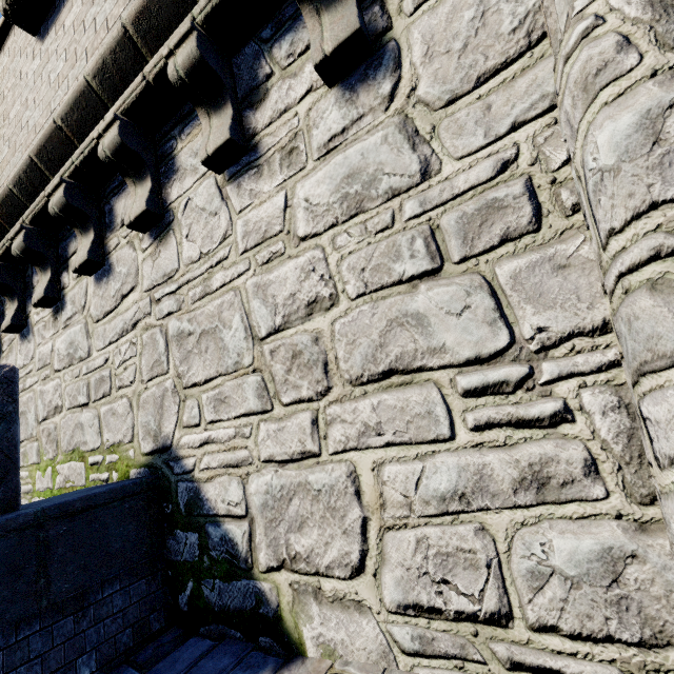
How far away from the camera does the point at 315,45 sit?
1.92m

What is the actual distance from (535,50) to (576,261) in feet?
3.14

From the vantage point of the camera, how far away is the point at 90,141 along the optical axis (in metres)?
3.00

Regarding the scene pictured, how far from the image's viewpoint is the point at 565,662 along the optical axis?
1258 mm

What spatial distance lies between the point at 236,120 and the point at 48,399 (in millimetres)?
3654

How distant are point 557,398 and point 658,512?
462 mm

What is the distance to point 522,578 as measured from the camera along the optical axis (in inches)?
53.0

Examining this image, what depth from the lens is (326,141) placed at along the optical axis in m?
2.01

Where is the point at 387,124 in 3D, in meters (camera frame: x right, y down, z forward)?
(0.27, -1.14, 1.81)

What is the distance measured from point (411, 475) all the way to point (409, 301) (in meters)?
0.84

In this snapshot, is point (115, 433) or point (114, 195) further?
point (114, 195)

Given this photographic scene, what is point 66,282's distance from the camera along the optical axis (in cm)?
375

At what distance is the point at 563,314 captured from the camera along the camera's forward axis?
1.34 meters

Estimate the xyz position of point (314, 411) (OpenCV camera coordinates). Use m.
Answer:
(-0.13, 0.42, 1.92)

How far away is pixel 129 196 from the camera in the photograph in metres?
3.18

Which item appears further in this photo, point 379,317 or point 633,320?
point 379,317

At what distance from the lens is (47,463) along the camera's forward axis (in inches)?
145

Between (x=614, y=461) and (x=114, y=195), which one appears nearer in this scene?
(x=614, y=461)

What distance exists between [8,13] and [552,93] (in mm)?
5346

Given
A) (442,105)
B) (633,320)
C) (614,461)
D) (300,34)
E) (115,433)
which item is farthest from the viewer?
(115,433)

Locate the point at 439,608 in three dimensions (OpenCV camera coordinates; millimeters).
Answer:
(457, 1206, 1499)

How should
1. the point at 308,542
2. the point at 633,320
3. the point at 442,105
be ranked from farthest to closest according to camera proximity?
1. the point at 308,542
2. the point at 442,105
3. the point at 633,320

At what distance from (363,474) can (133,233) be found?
294cm
